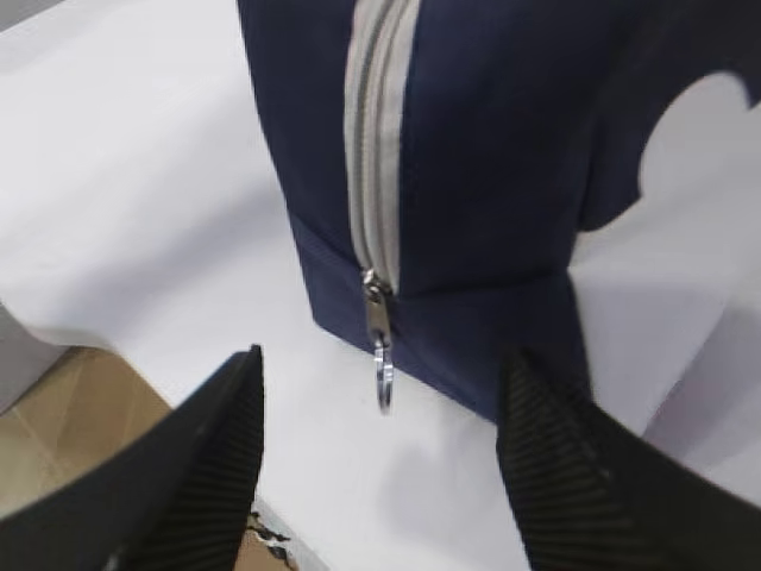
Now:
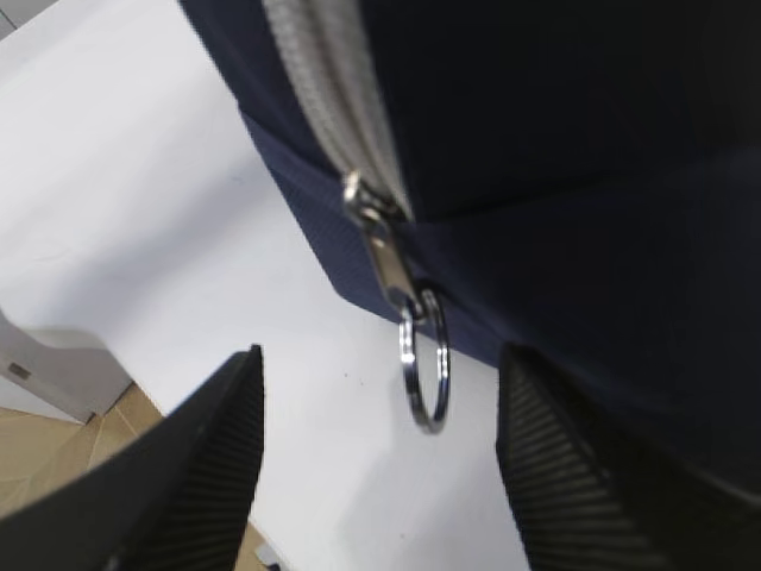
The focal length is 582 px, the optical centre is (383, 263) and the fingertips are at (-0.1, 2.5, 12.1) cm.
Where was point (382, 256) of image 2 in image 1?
[374, 311]
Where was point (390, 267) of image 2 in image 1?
[377, 316]
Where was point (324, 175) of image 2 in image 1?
[348, 263]
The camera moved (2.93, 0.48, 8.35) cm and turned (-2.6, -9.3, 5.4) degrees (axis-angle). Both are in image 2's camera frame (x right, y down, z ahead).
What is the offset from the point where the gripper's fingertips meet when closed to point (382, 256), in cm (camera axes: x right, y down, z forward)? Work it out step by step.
In image 1: (374, 311)
Lens distortion: small
With the camera's turn undone = (374, 311) rotated by (2.6, 9.3, -5.4) degrees = (472, 281)
Parallax in x = 472 - 382 = 90 px
Pixels from centre = 472 - 383 = 89 px
Depth = (focal length × move right - pixels from centre × move ahead) / parallax = (582 × 2.93 - 89 × 8.35) / 90 = (1705.26 - 743.15) / 90 = 962.11 / 90 = 10.7 cm
Right of the camera = (x - centre x) × depth / focal length = (382 - 383) × 10.7 / 582 = 0.0 cm
Down from the camera = (y - centre y) × depth / focal length = (256 - 263) × 10.7 / 582 = -0.1 cm
Offset = (right, down, depth) - fingertips = (0.0, -0.1, 10.7) - (-0.1, 2.5, 12.1) = (0.1, -2.6, -1.4) cm
Would closing now pinch that exact spot? no
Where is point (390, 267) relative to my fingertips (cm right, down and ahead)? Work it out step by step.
In image 1: (377, 316)
Lens distortion: small
With the camera's turn undone = (377, 316) rotated by (2.6, 9.3, -5.4) degrees = (476, 286)
Parallax in x = 476 - 390 = 86 px
Pixels from centre = 476 - 383 = 93 px
Depth = (focal length × move right - pixels from centre × move ahead) / parallax = (582 × 2.93 - 93 × 8.35) / 86 = (1705.26 - 776.55) / 86 = 928.71 / 86 = 10.8 cm
Right of the camera = (x - centre x) × depth / focal length = (390 - 383) × 10.8 / 582 = 0.1 cm
Down from the camera = (y - centre y) × depth / focal length = (267 - 263) × 10.8 / 582 = 0.1 cm
Offset = (right, down, depth) - fingertips = (0.1, 0.1, 10.8) - (-0.1, 2.5, 12.1) = (0.2, -2.4, -1.3) cm
Would closing now pinch that exact spot? no
